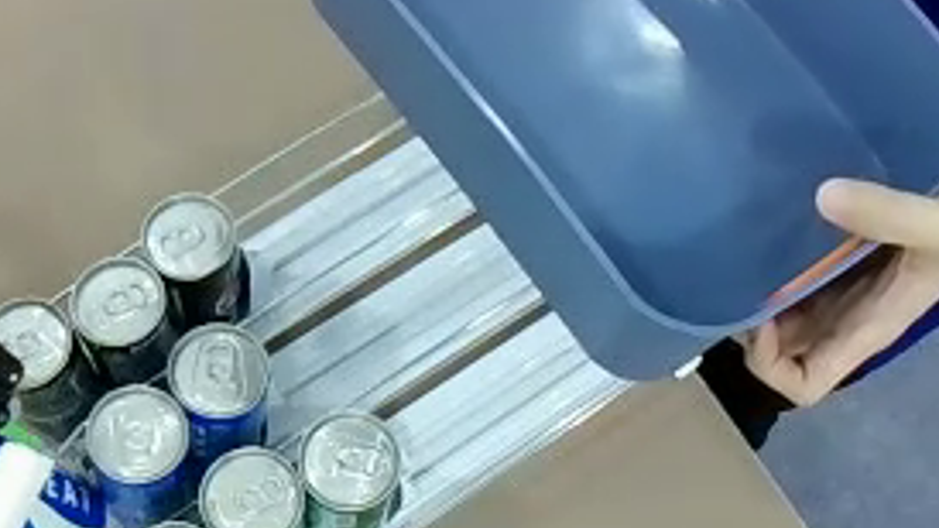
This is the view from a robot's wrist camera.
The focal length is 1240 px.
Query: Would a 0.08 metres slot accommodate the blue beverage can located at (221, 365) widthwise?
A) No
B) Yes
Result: B
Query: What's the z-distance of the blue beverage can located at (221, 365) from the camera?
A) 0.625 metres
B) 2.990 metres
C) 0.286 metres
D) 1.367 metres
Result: A
